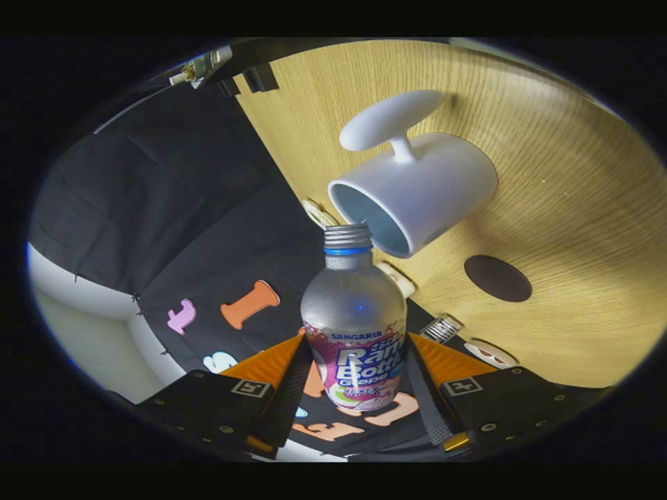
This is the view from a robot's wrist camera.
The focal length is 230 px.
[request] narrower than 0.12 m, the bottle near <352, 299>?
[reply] Yes.
